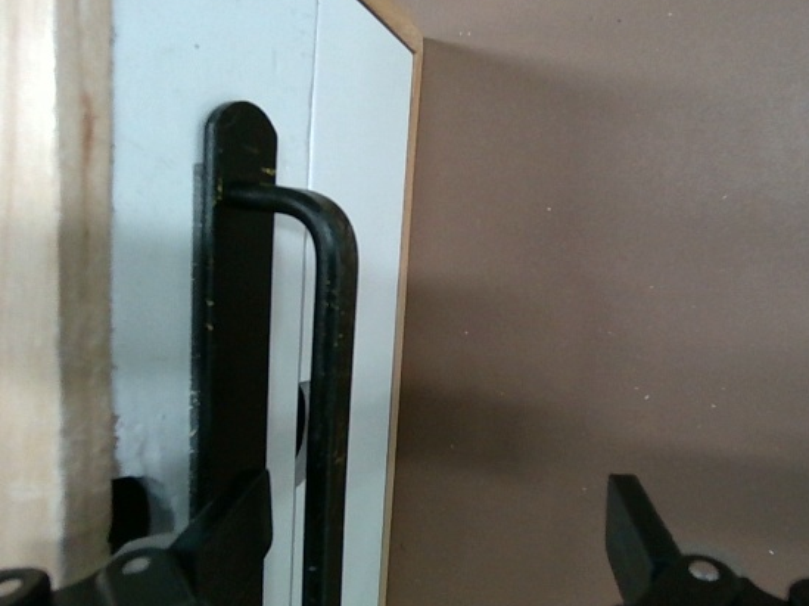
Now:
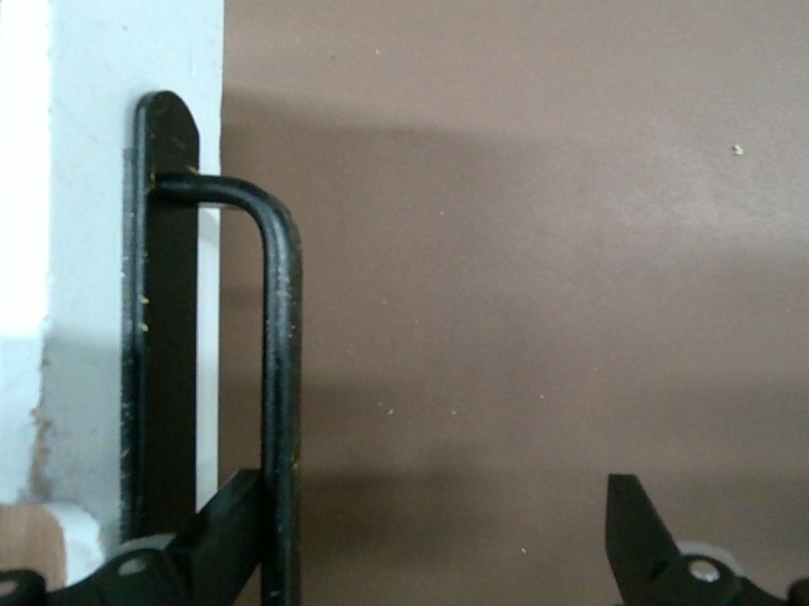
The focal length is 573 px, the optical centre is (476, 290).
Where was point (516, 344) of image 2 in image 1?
[791, 343]
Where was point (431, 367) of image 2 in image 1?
[693, 358]
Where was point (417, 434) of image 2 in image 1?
[671, 422]
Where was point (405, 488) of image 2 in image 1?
[653, 473]
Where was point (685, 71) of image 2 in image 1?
out of view
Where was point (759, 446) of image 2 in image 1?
out of view
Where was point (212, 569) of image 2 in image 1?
on the gripper
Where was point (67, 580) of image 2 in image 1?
moved
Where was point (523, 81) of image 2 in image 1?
out of view
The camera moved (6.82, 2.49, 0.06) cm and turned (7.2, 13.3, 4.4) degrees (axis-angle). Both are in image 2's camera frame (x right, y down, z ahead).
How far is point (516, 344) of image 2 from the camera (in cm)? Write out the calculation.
Same point in image 1: (791, 343)
Lens distortion: small
With the camera's turn undone = (791, 343) rotated by (-7.2, -13.3, -4.4) degrees = (644, 391)
Disparity in x = 644 - 516 = 128 px
Pixels from centre = 644 - 476 = 168 px
Depth = (focal length × move right - pixels from centre × move ahead) / disparity = (573 × 6.82 - 168 × 0.06) / 128 = (3907.86 - 10.08) / 128 = 3897.78 / 128 = 30.5 cm
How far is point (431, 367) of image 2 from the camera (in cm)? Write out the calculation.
Same point in image 1: (693, 358)
Lens distortion: small
With the camera's turn undone = (693, 358) rotated by (-7.2, -13.3, -4.4) degrees = (561, 415)
Disparity in x = 561 - 431 = 130 px
Pixels from centre = 561 - 476 = 85 px
Depth = (focal length × move right - pixels from centre × move ahead) / disparity = (573 × 6.82 - 85 × 0.06) / 130 = (3907.86 - 5.1) / 130 = 3902.76 / 130 = 30.0 cm
